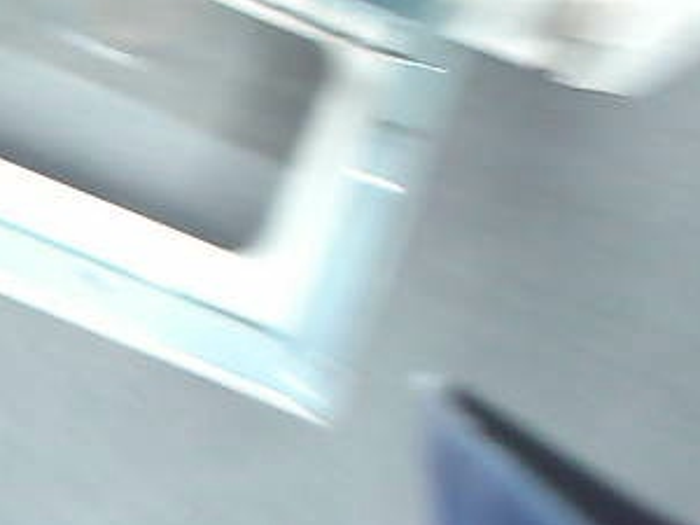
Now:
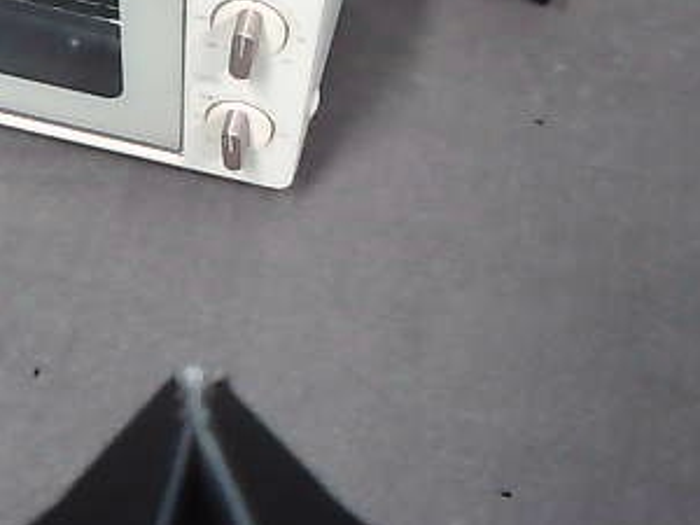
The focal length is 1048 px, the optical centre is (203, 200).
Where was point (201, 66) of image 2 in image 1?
out of view
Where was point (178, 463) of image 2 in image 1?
on the gripper
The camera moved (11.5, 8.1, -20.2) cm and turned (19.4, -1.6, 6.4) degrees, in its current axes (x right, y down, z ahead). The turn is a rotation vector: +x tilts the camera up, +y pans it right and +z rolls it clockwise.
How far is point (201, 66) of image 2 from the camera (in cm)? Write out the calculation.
Match in image 1: out of view, so can't triangulate
Estimated depth ≈ 52.5 cm
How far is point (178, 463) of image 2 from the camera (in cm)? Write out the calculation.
Match in image 1: it moves with the camera, so can't triangulate
Estimated depth ≈ 10.5 cm
